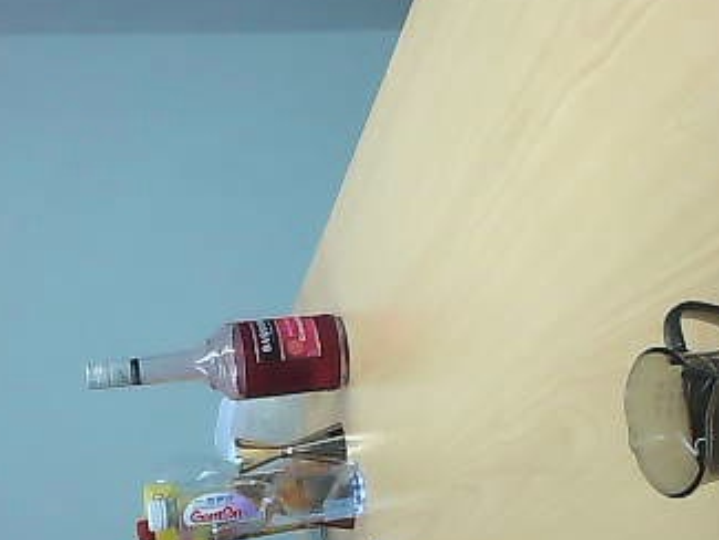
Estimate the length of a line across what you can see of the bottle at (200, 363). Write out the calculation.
Real size: about 28.9 cm
Edges: (86, 375), (346, 349)
Size in pixels = sqrt((346 - 86)^2 + (375 - 349)^2) = 261 px
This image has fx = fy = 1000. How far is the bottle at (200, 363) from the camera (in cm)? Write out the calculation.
Depth = focal length * real size / size in pixels = 1000 * 28.9 / 261 = 110.7 cm
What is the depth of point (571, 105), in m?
0.571
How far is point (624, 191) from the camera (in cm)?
52.3
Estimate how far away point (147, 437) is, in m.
2.330
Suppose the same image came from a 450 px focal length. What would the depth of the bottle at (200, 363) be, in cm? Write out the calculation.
Depth = focal length * real size / size in pixels = 450 * 28.9 / 261 = 49.8 cm
